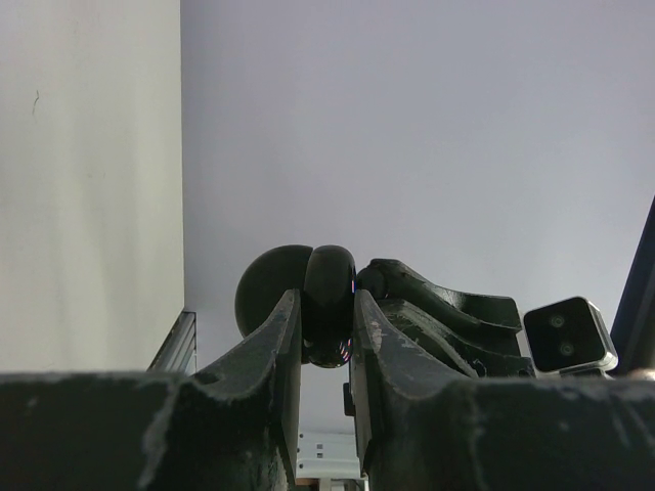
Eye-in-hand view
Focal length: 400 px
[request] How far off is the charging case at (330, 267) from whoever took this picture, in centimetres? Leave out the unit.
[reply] 14.7
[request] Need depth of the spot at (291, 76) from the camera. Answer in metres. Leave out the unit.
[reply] 0.659
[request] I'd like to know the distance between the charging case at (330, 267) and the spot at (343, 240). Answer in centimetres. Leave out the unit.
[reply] 59.8
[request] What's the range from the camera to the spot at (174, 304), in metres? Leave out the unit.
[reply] 0.625
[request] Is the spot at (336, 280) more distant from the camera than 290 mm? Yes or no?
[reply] No.
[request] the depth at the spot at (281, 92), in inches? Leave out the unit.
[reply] 26.2
